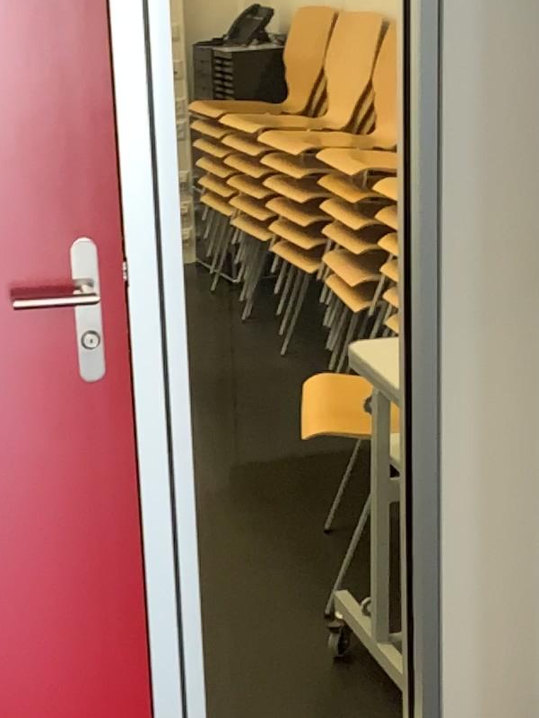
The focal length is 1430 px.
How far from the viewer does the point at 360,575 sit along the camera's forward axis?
10.6 feet

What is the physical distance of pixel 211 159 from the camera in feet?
14.4

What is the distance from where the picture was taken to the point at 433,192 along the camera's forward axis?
2329mm

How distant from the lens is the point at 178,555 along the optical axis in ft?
7.74

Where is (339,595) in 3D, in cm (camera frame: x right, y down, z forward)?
(16, 53, 321)

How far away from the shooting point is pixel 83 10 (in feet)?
6.81

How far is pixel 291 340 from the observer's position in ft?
15.6

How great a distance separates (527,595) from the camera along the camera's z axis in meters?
2.60

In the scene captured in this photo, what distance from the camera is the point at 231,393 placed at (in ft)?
15.1

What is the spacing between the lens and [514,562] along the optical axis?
2.57 m
